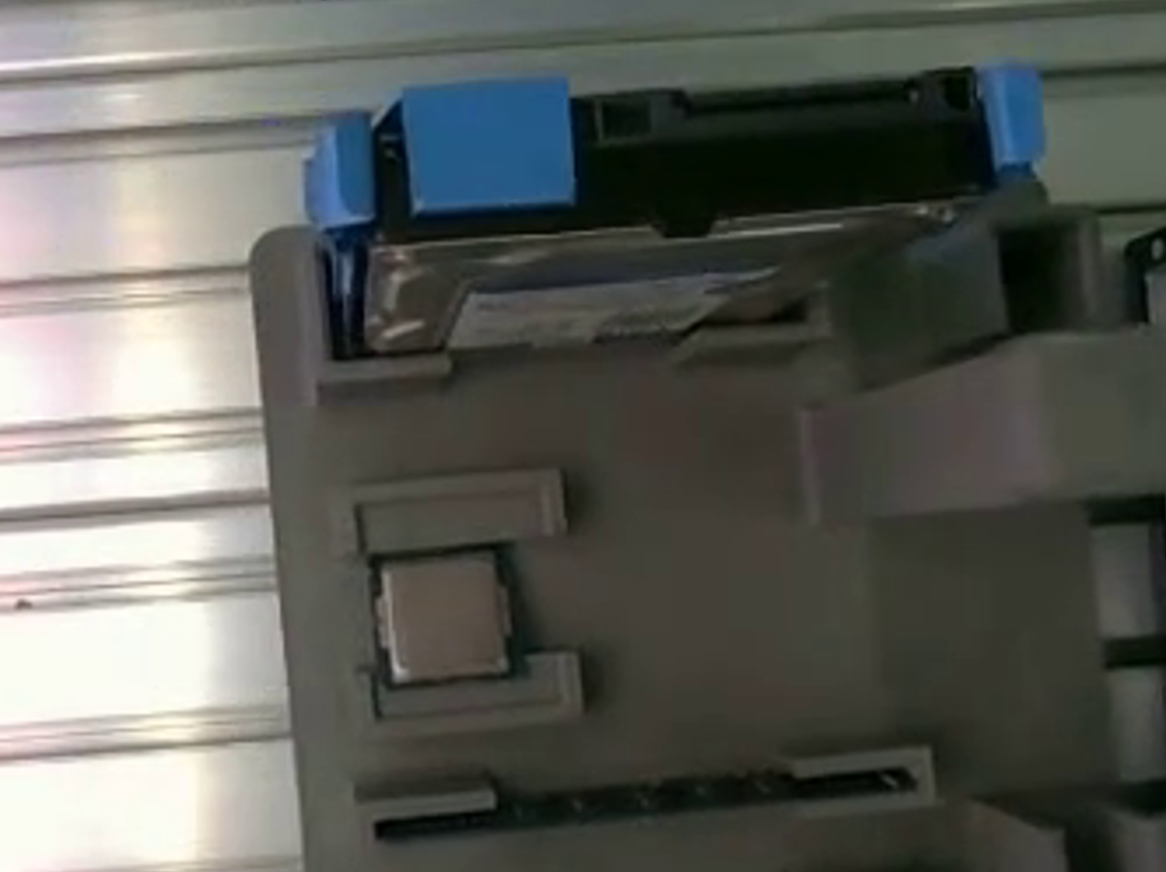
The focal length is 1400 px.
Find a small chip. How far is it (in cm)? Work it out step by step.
Location: (442, 604)
Edges: (380, 623), (509, 612)
Size in pixels = √((509 − 380)² + (623 − 612)²) = 129 px
Physical size ≈ 3.3 cm
Depth = focal length × physical size / size in pixels = 1400 × 3.3 / 129 = 35.8 cm
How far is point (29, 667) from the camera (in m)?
0.371
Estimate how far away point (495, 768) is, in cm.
36.3
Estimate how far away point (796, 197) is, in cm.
22.3
